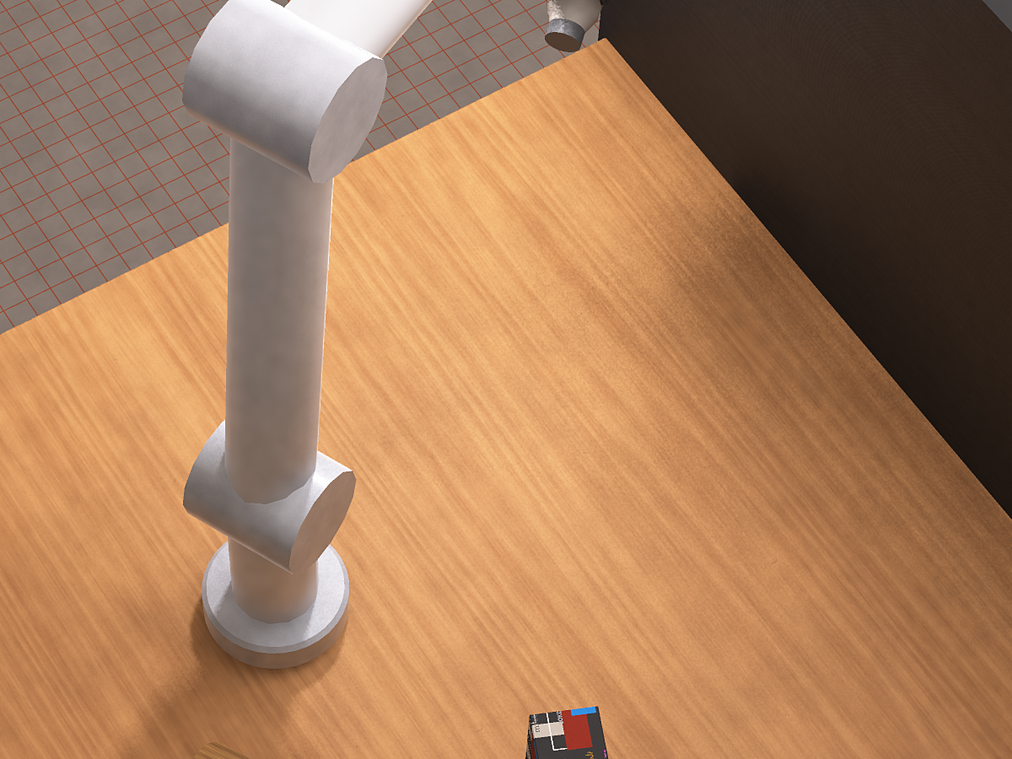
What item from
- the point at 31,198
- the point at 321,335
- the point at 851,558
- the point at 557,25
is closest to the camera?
the point at 321,335

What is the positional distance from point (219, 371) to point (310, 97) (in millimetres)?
736

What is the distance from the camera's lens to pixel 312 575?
244.3 centimetres

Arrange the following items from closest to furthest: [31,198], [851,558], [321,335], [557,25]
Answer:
[321,335]
[557,25]
[851,558]
[31,198]

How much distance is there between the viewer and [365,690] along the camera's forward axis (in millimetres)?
2478

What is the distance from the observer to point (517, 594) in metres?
2.532

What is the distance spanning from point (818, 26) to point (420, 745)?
2.219ft

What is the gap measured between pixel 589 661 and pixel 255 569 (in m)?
0.299

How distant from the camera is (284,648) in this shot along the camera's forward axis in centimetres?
245.8

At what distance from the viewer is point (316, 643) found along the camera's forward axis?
97.19 inches

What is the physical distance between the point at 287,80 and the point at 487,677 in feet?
2.333

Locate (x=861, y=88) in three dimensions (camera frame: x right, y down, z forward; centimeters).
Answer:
(29.2, -23.9, 246.8)

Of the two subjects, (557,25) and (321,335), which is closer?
(321,335)

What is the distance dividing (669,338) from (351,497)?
421 millimetres

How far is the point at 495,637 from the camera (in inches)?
98.75

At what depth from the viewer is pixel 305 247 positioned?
81.79 inches

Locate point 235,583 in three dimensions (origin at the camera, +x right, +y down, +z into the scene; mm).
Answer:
(-220, 166, 2445)

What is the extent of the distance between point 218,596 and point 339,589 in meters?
0.100

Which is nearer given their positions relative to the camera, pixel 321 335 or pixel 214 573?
pixel 321 335

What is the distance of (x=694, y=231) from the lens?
2.743 metres

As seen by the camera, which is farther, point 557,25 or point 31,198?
point 31,198

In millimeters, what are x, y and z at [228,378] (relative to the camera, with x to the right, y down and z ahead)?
(-205, -1, 2225)

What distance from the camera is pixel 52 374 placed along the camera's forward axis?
2.634 m
